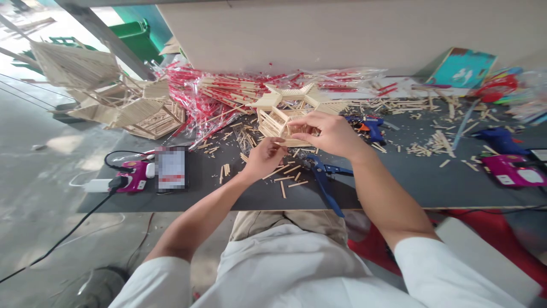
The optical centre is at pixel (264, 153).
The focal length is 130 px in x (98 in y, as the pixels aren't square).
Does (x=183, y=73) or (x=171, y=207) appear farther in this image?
(x=183, y=73)

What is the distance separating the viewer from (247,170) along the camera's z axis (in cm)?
28.6

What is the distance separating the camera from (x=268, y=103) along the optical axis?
322mm

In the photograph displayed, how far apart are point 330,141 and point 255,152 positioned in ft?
0.47

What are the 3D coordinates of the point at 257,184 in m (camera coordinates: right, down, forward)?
(-0.017, 0.104, 0.343)

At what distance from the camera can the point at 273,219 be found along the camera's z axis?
1.333ft

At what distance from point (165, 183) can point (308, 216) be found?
0.40 metres

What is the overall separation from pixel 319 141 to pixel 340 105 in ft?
0.54

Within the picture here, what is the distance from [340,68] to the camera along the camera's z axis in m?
0.45

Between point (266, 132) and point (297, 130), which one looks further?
point (266, 132)

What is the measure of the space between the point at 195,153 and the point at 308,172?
325 millimetres

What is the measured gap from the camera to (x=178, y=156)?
0.35m

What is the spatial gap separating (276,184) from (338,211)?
0.518ft

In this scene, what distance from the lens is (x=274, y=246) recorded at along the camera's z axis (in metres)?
0.31

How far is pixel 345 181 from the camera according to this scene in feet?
1.10

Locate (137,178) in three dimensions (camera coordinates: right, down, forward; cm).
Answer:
(-31.3, 8.0, 33.2)

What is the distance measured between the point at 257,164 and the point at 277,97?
0.745 feet

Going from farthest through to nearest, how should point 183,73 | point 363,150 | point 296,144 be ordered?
1. point 183,73
2. point 296,144
3. point 363,150

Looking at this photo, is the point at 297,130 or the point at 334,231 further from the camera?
the point at 334,231

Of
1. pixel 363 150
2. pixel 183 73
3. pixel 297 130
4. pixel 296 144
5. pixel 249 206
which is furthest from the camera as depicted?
pixel 183 73

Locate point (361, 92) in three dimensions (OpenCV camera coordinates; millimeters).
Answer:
(350, -294, 483)

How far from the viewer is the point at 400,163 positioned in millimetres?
370

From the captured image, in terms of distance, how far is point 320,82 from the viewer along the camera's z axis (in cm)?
48.3
